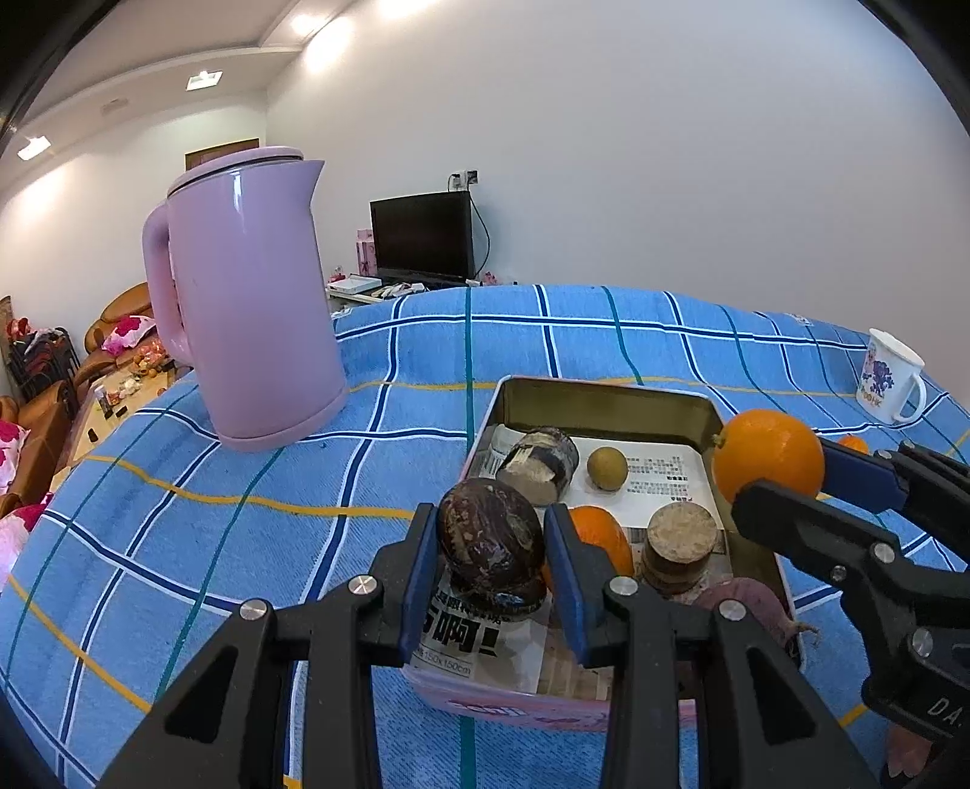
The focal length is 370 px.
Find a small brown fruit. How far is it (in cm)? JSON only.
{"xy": [607, 468], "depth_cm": 21.4}
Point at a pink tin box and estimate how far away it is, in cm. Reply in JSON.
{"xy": [522, 707], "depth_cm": 9.1}
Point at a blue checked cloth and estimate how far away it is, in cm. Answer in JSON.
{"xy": [182, 516], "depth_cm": 18.8}
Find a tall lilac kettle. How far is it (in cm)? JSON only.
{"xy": [249, 298], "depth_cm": 21.3}
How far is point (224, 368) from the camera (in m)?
0.228
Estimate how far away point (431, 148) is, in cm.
162.4
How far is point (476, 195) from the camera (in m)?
1.617
